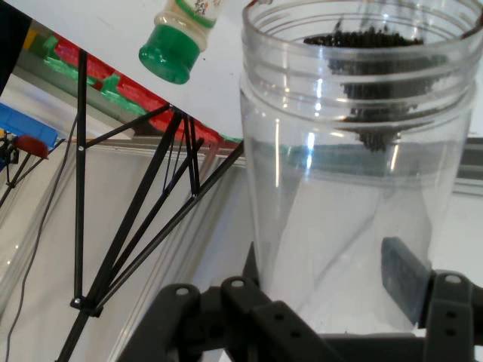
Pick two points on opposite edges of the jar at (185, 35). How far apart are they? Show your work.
True size ≈ 3.6 cm
Endpoints: (154, 21), (206, 45)
Apparent size = √((206 − 154)² + (45 − 21)²) = 57 px
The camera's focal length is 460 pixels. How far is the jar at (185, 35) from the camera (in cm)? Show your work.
Depth = focal length × true size ÷ apparent size = 460 × 3.6 ÷ 57 = 29.1 cm
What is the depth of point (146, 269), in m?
1.178
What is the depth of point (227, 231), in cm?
108.0
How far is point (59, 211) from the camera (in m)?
2.263
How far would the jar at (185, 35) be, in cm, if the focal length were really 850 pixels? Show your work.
Depth = focal length × true size ÷ apparent size = 850 × 3.6 ÷ 57 = 53.7 cm
